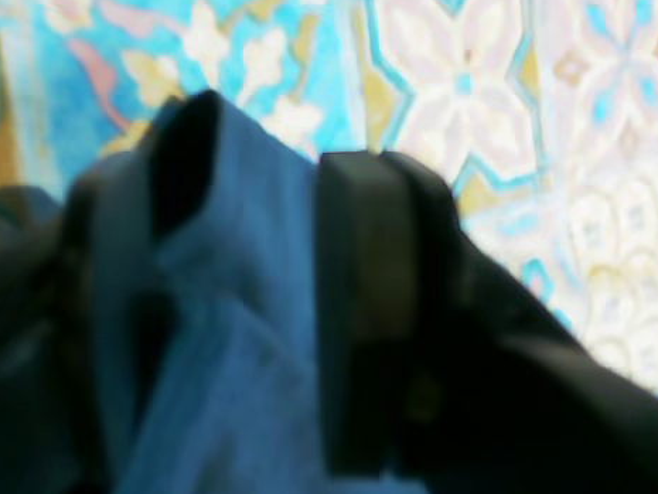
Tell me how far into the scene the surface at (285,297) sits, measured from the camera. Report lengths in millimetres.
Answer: about 164mm
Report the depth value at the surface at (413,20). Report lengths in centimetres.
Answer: about 22.8cm
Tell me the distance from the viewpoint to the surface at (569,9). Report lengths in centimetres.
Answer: about 27.3cm
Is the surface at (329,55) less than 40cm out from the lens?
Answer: yes
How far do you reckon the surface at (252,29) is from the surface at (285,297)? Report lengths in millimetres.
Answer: about 73mm
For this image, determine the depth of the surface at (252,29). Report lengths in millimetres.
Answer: about 194mm
